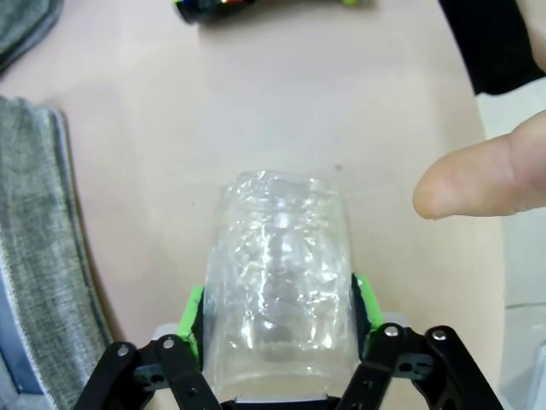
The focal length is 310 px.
[request] How far off is point (188, 334) from whoever took this picture? Use cm. A rough figure will do.
[reply] 11 cm
[request] Depth reading at point (317, 213)? Use cm. A rough figure will do.
[reply] 15 cm
[request] How far is point (43, 108) from me, looking through this camera? Use cm. A rough figure will do.
[reply] 18 cm
